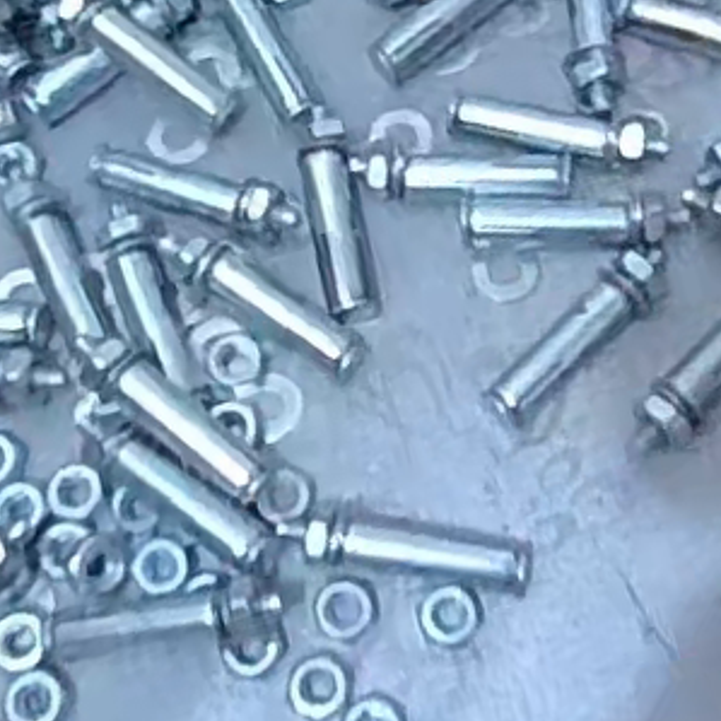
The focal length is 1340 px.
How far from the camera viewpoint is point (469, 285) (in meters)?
0.331

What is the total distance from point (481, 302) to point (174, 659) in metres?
0.110

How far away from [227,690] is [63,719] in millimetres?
37

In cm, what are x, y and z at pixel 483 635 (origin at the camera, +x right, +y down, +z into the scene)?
(2.8, 6.1, 30.3)

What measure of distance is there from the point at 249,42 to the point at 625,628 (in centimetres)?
17.4

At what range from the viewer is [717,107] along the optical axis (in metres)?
0.339

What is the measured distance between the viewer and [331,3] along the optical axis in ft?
1.180

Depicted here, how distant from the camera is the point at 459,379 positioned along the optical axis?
326 mm

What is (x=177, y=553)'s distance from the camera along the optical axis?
314 mm

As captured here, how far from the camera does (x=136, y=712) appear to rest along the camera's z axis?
0.305 meters

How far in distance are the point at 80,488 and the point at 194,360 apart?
4.0cm

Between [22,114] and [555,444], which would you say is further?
[22,114]

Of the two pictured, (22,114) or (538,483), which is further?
(22,114)

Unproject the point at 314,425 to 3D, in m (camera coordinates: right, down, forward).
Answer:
(-0.011, 0.015, 0.324)

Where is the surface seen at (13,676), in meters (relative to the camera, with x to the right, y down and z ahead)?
(-0.077, 0.070, 0.308)

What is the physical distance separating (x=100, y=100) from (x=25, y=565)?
4.86 inches

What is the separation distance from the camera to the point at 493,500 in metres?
0.314

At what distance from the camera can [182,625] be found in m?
0.310

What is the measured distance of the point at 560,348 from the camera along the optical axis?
314mm

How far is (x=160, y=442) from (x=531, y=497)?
0.284 ft

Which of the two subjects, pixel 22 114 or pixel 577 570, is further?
pixel 22 114
